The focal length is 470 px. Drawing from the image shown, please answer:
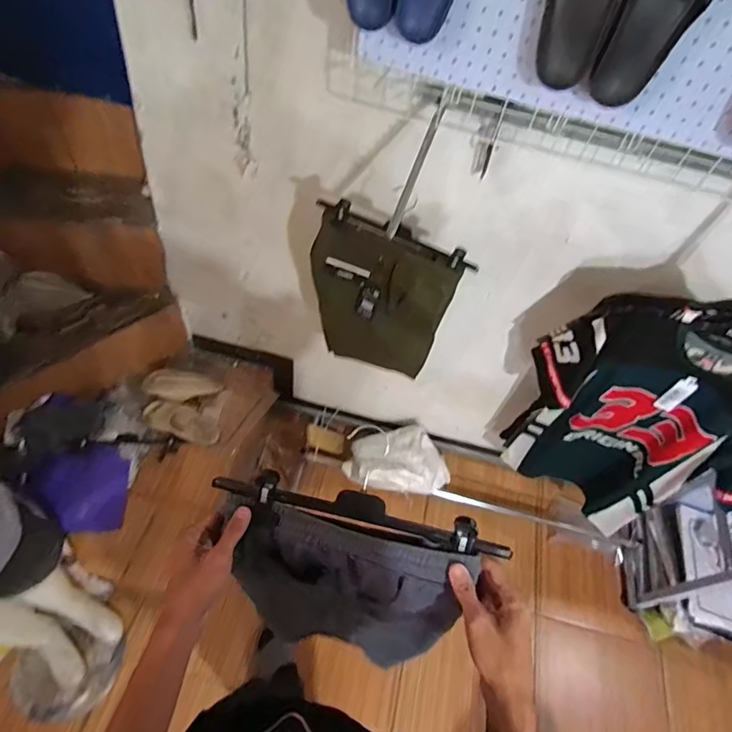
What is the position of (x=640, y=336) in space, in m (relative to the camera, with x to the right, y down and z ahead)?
(0.587, -0.063, 1.005)

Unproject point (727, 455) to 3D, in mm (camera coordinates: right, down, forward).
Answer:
(786, 195, 1022)

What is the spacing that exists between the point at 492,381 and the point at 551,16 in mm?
1025

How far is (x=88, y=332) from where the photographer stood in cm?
138.7

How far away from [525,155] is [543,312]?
427 millimetres

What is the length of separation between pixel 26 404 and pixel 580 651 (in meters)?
1.801

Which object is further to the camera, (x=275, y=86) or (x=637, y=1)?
(x=275, y=86)

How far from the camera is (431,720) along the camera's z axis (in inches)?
51.20

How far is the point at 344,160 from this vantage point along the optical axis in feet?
3.646

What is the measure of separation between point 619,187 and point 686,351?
37.1cm

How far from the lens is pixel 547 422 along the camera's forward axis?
127.0 centimetres

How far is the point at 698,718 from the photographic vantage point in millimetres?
1375

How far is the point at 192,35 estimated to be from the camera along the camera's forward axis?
0.965 meters

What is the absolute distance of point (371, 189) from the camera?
114.9 cm

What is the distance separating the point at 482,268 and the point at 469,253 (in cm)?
5.6

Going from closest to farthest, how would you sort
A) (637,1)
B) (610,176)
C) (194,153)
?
(637,1)
(610,176)
(194,153)

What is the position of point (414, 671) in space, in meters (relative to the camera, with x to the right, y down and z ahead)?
(0.142, 0.887, 1.368)

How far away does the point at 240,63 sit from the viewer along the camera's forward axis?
101.0cm

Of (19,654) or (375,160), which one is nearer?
(375,160)

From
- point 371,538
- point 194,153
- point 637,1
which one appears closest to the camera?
point 371,538

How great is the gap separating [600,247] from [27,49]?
1770mm

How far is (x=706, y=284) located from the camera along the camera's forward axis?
3.529 feet

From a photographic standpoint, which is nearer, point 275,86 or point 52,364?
point 275,86
